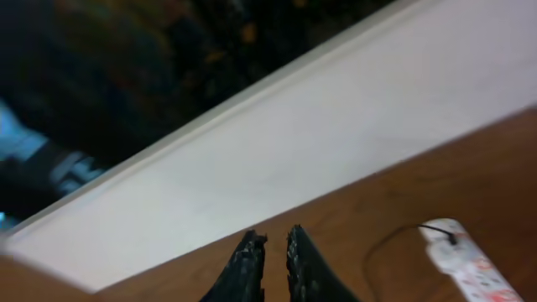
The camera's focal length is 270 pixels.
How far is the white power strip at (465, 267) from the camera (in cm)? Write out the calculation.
Actual size: about 7.2 cm
Opposite edges: (453, 278), (483, 253)
Size in pixels = sqrt((483 - 453)^2 + (278 - 253)^2) = 39 px
Depth = focal length * actual size / size in pixels = 270 * 7.2 / 39 = 49.8 cm
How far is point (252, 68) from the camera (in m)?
1.123
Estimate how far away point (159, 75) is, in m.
1.087
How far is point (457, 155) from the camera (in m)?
0.660
